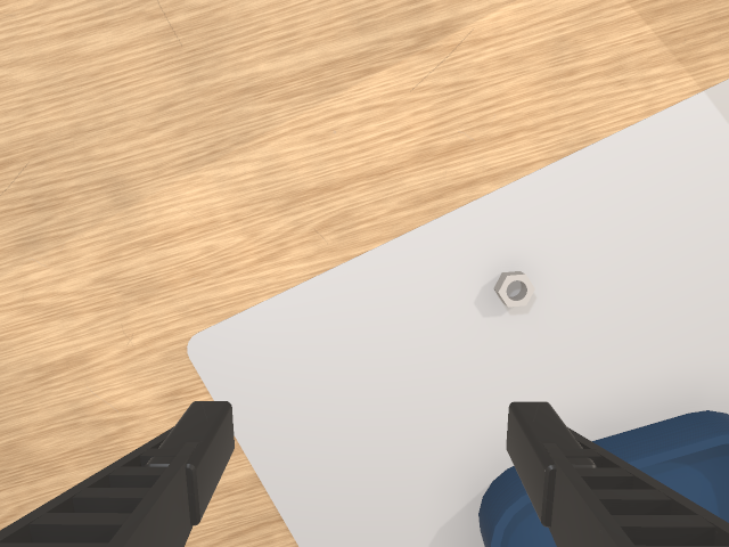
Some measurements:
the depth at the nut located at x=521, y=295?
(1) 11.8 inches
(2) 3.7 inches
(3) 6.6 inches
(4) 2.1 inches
1
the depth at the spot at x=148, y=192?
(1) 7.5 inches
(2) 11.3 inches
2
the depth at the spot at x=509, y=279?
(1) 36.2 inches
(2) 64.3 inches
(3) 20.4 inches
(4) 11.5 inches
4
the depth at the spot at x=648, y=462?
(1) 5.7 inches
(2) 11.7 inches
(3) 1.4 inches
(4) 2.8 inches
2
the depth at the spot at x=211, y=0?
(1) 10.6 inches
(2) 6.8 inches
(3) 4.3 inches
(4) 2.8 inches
1
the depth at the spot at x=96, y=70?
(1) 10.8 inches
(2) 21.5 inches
1
